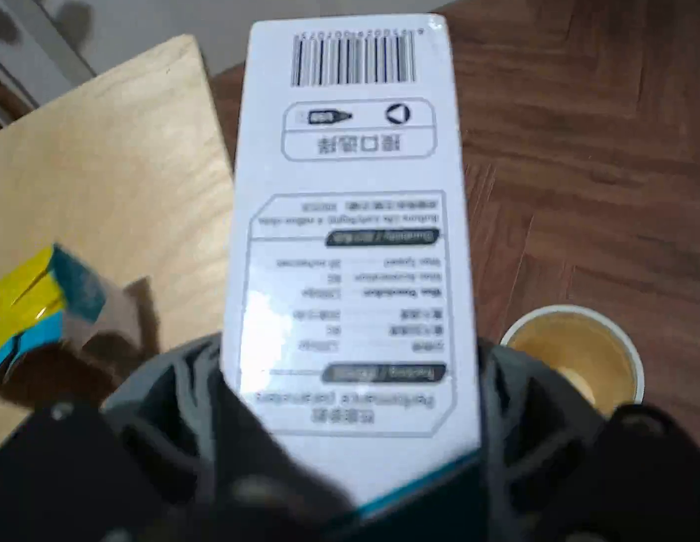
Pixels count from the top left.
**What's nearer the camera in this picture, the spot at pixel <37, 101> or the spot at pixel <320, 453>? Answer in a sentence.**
Comparing how far the spot at pixel <37, 101> and the spot at pixel <320, 453> are from the camera, the nearer is the spot at pixel <320, 453>.

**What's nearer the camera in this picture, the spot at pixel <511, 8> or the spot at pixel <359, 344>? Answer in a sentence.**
Comparing how far the spot at pixel <511, 8> and the spot at pixel <359, 344> are from the camera, the nearer is the spot at pixel <359, 344>.

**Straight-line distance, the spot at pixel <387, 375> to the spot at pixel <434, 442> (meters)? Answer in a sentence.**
The distance of the spot at pixel <387, 375> from the spot at pixel <434, 442> is about 0.013 meters.

